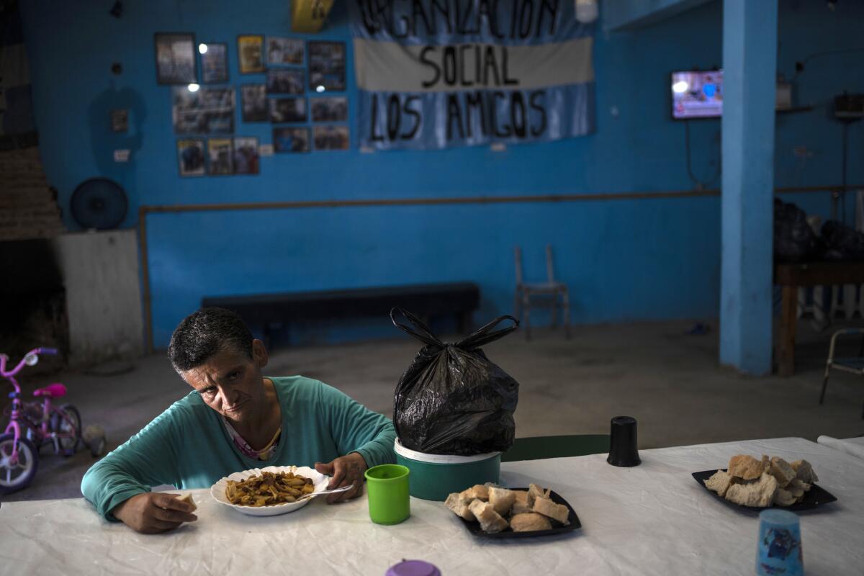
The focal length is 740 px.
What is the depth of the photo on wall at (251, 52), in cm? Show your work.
Edges: (251, 34), (251, 74)
Actual span ≈ 34.0 cm
Span in pixels = 74 − 34 = 40 px
Distance from the camera = focal length × actual span ÷ span in pixels = 740 × 34.0 ÷ 40 = 629.0 cm
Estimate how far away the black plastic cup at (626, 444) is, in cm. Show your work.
Edges: (623, 415), (623, 467)
Actual span ≈ 12.3 cm
Span in pixels = 467 − 415 = 52 px
Distance from the camera = focal length × actual span ÷ span in pixels = 740 × 12.3 ÷ 52 = 175.0 cm
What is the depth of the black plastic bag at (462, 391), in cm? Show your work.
Edges: (410, 312), (410, 450)
Actual span ≈ 28.9 cm
Span in pixels = 450 − 312 = 138 px
Distance from the camera = focal length × actual span ÷ span in pixels = 740 × 28.9 ÷ 138 = 155.0 cm
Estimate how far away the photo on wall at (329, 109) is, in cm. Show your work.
Edges: (310, 109), (348, 109)
Actual span ≈ 34.0 cm
Span in pixels = 348 − 310 = 38 px
Distance from the camera = focal length × actual span ÷ span in pixels = 740 × 34.0 ÷ 38 = 662.1 cm
